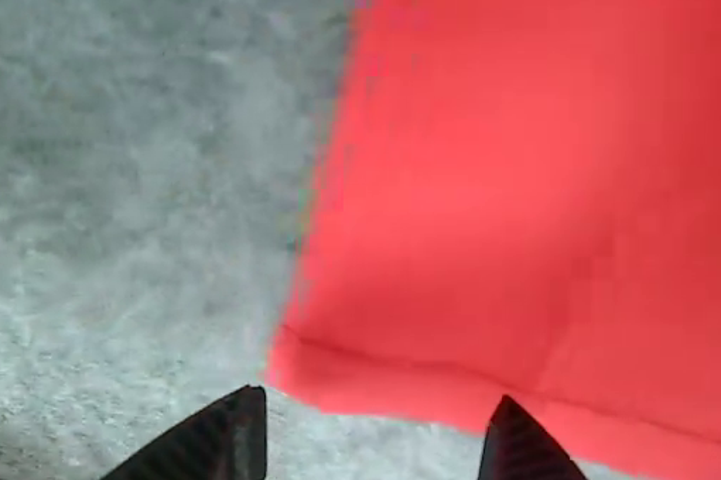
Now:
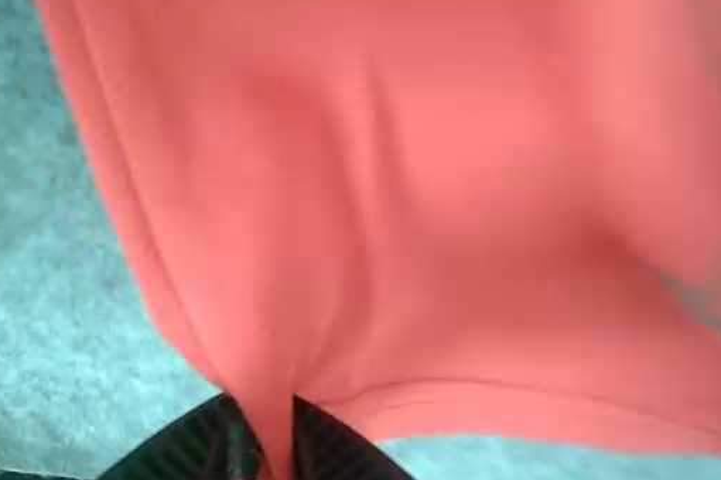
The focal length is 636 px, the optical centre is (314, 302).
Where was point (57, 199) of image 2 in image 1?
[175, 213]
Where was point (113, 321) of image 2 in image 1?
[205, 347]
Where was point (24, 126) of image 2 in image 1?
[160, 127]
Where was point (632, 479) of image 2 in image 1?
out of view
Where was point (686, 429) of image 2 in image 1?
out of view
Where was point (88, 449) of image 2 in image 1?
hidden
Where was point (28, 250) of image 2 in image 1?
[124, 264]
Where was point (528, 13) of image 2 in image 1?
out of view
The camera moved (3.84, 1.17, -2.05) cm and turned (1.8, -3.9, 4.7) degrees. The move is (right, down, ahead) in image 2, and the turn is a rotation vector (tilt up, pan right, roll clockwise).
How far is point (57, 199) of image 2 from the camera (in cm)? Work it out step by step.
In image 1: (175, 213)
Lens distortion: small
Corrected for the turn = (175, 213) rotated by (-1.8, 3.9, -4.7) degrees = (214, 244)
Disparity in x = 214 - 57 = 157 px
Pixels from centre = 214 - 314 = -100 px
Depth = (focal length · move right - pixels from centre · move ahead) / disparity = (636 · 3.84 - (-100) · (-2.05)) / 157 = (2442.24 - 205) / 157 = 2237.24 / 157 = 14.2 cm
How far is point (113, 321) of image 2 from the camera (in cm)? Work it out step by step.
In image 1: (205, 347)
Lens distortion: small
Corrected for the turn = (205, 347) rotated by (-1.8, 3.9, -4.7) degrees = (254, 374)
Disparity in x = 254 - 113 = 141 px
Pixels from centre = 254 - 314 = -60 px
Depth = (focal length · move right - pixels from centre · move ahead) / disparity = (636 · 3.84 - (-60) · (-2.05)) / 141 = (2442.24 - 123) / 141 = 2319.24 / 141 = 16.4 cm
